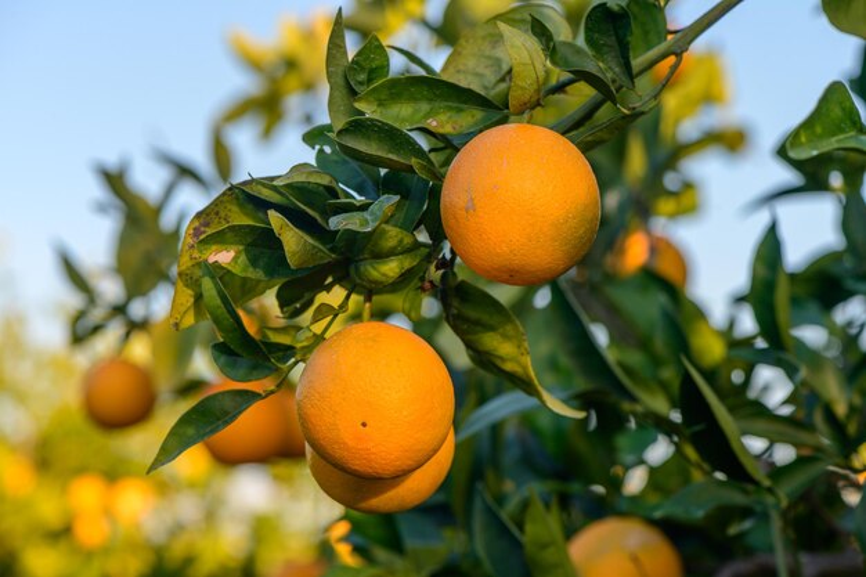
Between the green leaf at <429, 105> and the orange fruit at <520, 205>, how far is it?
about 8.3cm
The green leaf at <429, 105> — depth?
about 78.3cm
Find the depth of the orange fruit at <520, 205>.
about 73.1cm
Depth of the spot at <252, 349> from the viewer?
about 78.0cm
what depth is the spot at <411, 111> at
about 77.8cm
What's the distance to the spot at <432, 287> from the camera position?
about 80.9cm
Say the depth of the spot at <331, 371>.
about 74.9cm
